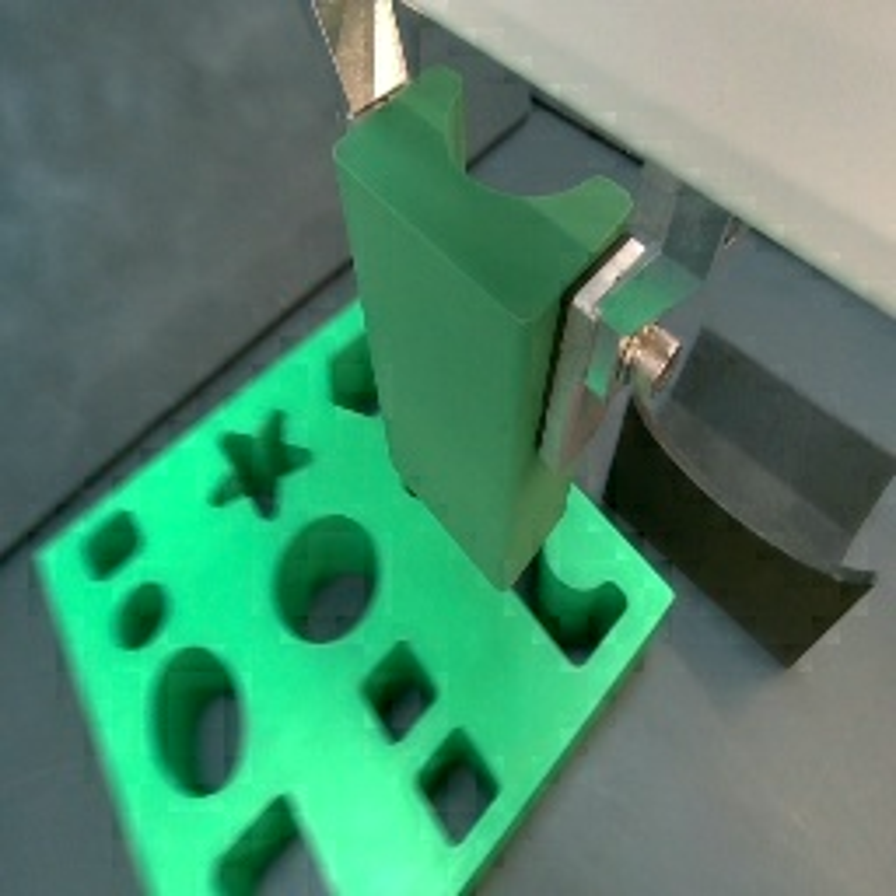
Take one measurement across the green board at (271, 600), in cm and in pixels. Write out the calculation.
Physical size ≈ 23.2 cm
Edges: (140, 469), (506, 835)
Size in pixels = √((506 - 140)² + (835 - 469)²) = 518 px
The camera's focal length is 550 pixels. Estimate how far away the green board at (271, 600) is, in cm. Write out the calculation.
Distance from the camera = focal length · physical size / size in pixels = 550 · 23.2 / 518 = 24.6 cm
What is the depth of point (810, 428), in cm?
31.9
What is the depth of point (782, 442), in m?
0.324
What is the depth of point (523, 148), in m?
0.509
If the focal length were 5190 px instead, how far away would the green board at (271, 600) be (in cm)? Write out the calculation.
Distance from the camera = focal length · physical size / size in pixels = 5190 · 23.2 / 518 = 232.4 cm
